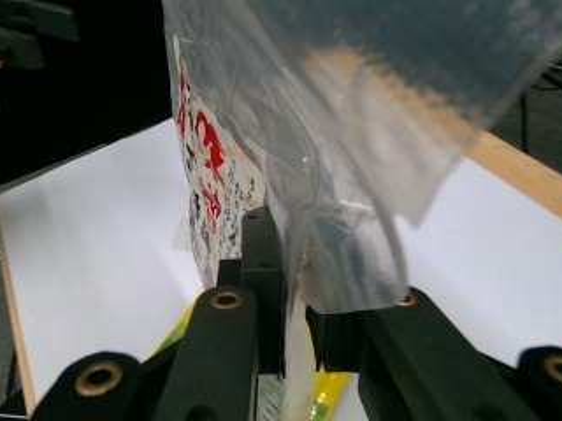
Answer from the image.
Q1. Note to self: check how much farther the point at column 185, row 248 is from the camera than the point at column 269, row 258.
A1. The depth offset of the point at column 185, row 248 relative to the point at column 269, row 258 is 31.9 cm.

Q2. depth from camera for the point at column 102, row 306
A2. The image puts the point at column 102, row 306 at a depth of 36.4 cm.

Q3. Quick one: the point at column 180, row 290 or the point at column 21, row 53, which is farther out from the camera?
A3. Of the point at column 21, row 53 and the point at column 180, row 290, the more remote from the camera is the point at column 180, row 290.

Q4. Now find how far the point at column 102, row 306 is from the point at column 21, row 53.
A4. The Euclidean distance from the point at column 21, row 53 to the point at column 102, row 306 measures 23.2 cm.

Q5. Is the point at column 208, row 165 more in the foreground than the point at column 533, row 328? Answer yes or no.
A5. Yes

